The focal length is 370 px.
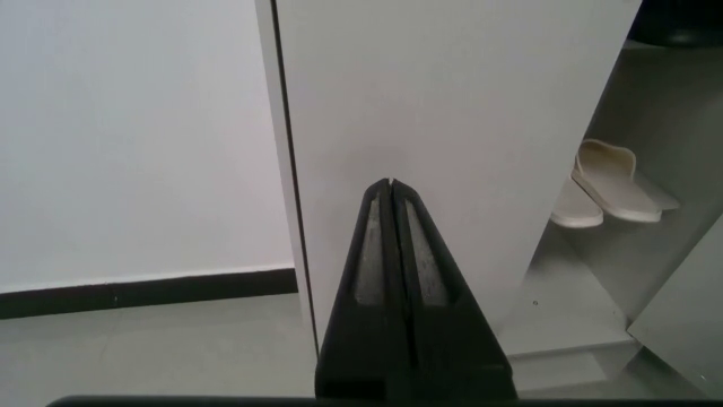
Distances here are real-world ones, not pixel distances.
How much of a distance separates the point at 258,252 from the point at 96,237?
248mm

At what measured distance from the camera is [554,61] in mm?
229

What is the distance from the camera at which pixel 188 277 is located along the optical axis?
0.648 metres

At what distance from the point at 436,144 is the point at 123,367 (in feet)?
2.079

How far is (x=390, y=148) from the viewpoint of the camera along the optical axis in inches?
9.76

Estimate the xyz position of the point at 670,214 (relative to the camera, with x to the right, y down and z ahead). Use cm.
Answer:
(37.8, 0.6, 44.4)

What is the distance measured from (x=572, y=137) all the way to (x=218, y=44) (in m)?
0.384

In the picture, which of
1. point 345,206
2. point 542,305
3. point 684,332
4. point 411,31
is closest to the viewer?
point 411,31

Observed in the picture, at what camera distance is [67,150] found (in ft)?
1.605

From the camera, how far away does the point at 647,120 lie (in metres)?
0.466

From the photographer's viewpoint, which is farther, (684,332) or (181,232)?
(181,232)

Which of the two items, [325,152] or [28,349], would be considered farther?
[28,349]

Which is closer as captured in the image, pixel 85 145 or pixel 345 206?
pixel 345 206

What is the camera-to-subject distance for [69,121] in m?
0.466

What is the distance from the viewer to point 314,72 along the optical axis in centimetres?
20.7

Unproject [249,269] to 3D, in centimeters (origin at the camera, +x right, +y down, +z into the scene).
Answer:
(-19.5, 10.7, 65.7)

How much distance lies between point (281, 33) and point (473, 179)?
0.167 metres

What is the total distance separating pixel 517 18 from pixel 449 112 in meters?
0.064

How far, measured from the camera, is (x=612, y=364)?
0.559m

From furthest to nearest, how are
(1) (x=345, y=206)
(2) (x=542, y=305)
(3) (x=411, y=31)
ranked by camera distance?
1. (2) (x=542, y=305)
2. (1) (x=345, y=206)
3. (3) (x=411, y=31)

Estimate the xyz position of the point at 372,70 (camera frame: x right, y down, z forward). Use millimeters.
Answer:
(8, -80, 213)

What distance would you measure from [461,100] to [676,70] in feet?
1.207

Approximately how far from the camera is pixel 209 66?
0.443 metres
